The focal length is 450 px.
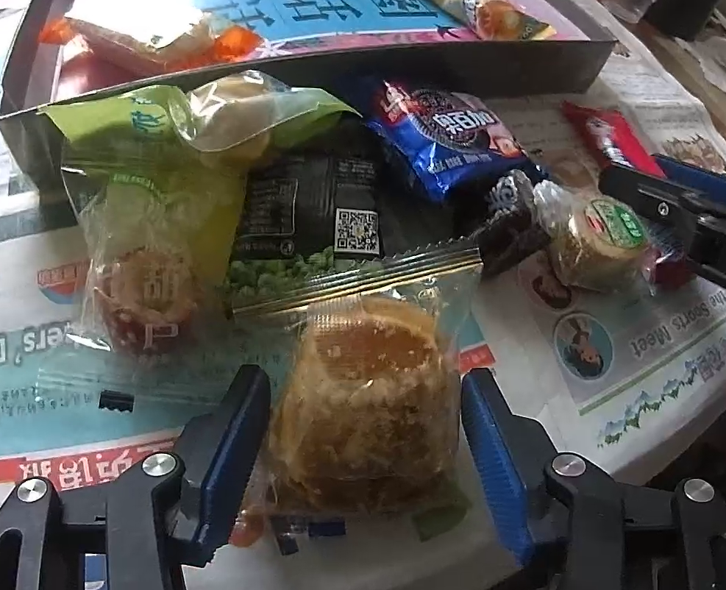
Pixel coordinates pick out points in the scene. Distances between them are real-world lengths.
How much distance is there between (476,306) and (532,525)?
0.300 feet

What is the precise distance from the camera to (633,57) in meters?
0.277

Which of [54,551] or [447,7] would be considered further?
[447,7]

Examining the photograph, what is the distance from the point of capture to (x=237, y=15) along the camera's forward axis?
0.198 meters

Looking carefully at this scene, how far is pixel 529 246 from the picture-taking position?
141 millimetres

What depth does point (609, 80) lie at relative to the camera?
0.246 meters

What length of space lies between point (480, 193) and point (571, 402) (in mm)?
76

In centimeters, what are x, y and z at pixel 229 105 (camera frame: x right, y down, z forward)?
(-3.9, -5.5, 12.0)

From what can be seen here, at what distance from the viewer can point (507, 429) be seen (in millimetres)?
91

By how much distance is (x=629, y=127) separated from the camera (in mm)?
200

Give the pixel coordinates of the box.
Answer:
[306,80]

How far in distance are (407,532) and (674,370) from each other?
12.4cm

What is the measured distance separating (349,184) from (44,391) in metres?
0.117

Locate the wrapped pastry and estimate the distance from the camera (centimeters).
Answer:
(372, 411), 10.0 centimeters

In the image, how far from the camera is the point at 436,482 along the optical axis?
0.106 m

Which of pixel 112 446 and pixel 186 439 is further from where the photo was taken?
pixel 112 446

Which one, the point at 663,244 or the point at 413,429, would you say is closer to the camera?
the point at 413,429

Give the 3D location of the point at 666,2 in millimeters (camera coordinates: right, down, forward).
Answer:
(305, -285, 308)

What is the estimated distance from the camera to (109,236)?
0.104m
